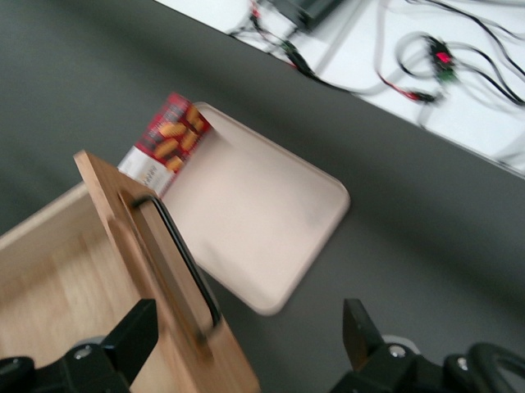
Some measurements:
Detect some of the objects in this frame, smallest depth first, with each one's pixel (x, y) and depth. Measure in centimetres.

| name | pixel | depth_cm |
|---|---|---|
| wooden drawer | [70, 272] | 34.8 |
| red snack box | [173, 134] | 56.9 |
| beige plastic tray | [253, 214] | 59.2 |

